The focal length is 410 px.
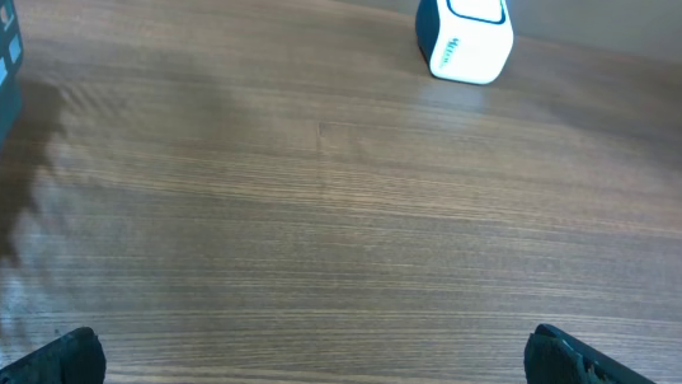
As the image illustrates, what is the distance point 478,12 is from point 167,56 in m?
0.332

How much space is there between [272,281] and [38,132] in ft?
0.669

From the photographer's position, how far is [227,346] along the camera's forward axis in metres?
0.216

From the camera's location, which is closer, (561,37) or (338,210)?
(338,210)

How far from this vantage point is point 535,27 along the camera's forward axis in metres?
0.643

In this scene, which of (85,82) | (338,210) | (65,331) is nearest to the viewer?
(65,331)

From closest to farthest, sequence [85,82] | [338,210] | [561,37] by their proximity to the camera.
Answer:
[338,210]
[85,82]
[561,37]

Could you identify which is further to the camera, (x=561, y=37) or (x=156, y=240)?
(x=561, y=37)

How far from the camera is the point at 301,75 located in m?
0.418

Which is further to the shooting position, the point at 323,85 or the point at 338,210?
the point at 323,85

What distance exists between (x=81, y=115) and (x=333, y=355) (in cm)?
25.9

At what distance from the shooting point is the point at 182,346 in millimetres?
210

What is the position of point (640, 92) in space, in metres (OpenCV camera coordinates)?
(0.416, -0.138, 0.596)

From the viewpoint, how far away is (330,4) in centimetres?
55.6

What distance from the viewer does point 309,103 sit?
0.388m

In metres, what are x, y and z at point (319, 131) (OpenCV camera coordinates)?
(-0.019, -0.053, 0.363)

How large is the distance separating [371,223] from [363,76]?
0.202 meters

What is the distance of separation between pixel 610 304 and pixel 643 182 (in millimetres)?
193

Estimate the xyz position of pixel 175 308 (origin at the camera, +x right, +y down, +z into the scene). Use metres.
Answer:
(-0.092, 0.065, 0.223)

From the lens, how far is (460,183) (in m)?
0.361

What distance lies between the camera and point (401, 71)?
0.473 metres

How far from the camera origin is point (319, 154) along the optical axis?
0.341 m

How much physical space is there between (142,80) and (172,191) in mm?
135
